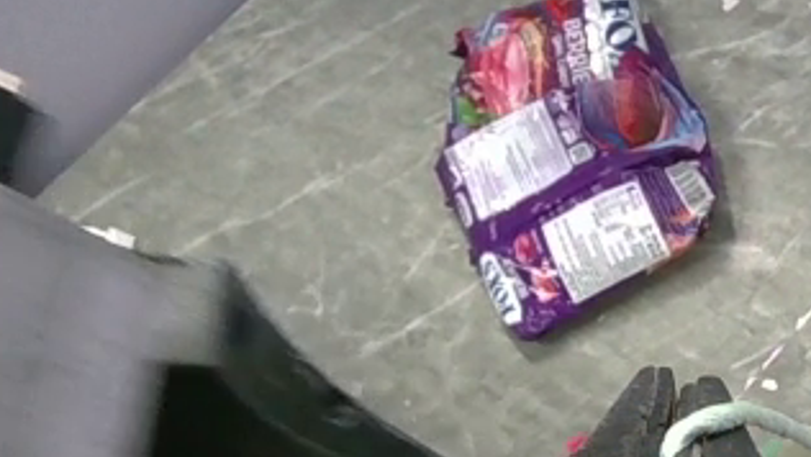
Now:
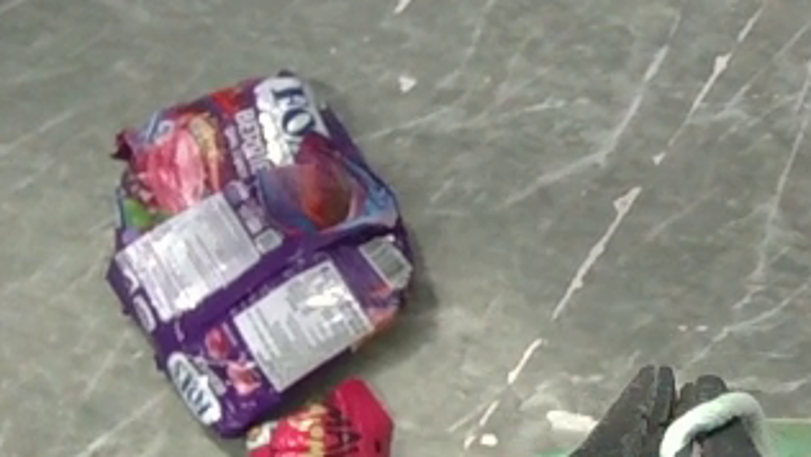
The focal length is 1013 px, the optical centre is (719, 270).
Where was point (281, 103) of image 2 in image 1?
[606, 15]
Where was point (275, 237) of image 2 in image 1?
[588, 150]
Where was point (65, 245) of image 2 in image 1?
[403, 133]
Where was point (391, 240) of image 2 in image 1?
[697, 165]
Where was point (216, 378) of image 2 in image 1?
[521, 282]
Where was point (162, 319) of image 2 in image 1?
[479, 218]
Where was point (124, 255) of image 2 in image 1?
[451, 151]
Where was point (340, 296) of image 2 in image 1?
[641, 218]
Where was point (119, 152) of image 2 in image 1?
[457, 50]
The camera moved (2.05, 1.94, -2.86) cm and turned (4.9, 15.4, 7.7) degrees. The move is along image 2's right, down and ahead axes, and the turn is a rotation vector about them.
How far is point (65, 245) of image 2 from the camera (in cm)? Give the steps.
Match in image 1: (403, 133)
Lens distortion: too large to triangulate
Depth by eye ~ 61.3 cm
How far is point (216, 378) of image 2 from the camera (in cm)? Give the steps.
Match in image 1: (521, 282)
Lens distortion: small
With the camera's turn undone = (521, 282) rotated by (-4.9, -15.4, -7.7) degrees = (223, 423)
Parallax in y = 423 - 378 = 45 px
Pixels from centre = 423 - 270 = 153 px
Depth = (focal length * move down - pixels from centre * move ahead) / parallax = (1013 * 1.94 - 153 * (-2.86)) / 45 = (1965.22 - (-437.58)) / 45 = 2402.8 / 45 = 53.4 cm
